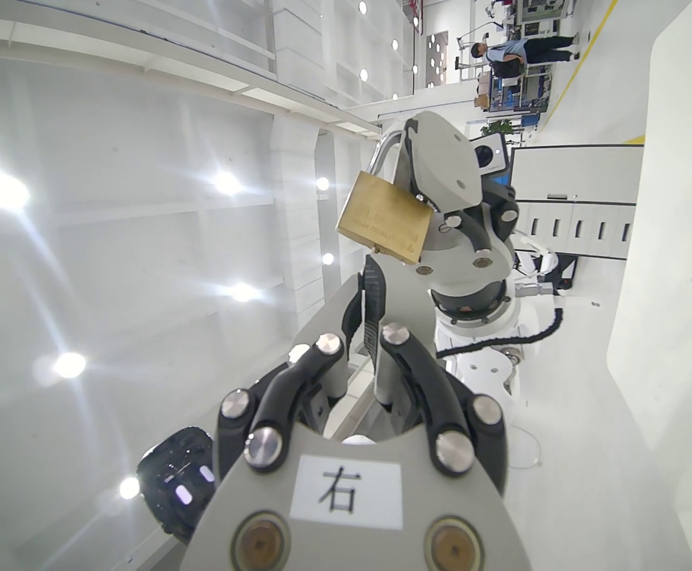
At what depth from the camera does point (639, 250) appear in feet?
1.433

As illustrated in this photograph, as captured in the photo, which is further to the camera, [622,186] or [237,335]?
[237,335]

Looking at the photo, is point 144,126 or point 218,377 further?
point 218,377

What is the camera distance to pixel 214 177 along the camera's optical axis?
10.443 feet

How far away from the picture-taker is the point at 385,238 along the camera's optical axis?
0.492 feet

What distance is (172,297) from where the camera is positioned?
9.696ft

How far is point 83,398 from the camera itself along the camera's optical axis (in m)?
2.126

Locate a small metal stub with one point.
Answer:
[376,250]

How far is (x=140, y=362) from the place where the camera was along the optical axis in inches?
108.34

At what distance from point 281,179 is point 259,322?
2.313 meters

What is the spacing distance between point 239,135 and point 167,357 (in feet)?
9.973

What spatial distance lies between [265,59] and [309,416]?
15.073 ft

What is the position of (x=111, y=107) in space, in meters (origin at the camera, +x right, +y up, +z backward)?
(-2.303, 1.521, -2.293)

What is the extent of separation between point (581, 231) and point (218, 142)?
3839mm

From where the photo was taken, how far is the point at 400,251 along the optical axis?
149 mm

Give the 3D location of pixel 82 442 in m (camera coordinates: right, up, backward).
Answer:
(-2.447, -1.601, -2.064)

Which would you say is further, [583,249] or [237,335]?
[237,335]

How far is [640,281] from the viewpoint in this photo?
42.3 centimetres
